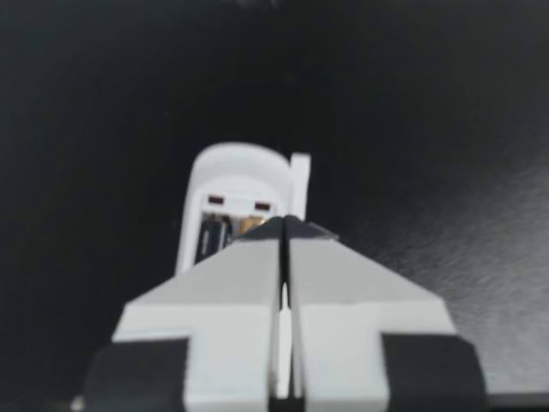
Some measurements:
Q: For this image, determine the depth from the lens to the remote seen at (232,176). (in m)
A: It's 0.235 m away.
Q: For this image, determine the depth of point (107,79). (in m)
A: It's 0.268 m away.
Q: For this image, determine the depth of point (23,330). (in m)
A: It's 0.237 m away.
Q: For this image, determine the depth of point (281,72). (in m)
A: It's 0.277 m away.
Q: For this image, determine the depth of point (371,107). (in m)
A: It's 0.276 m away.
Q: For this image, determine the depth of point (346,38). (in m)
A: It's 0.285 m away.
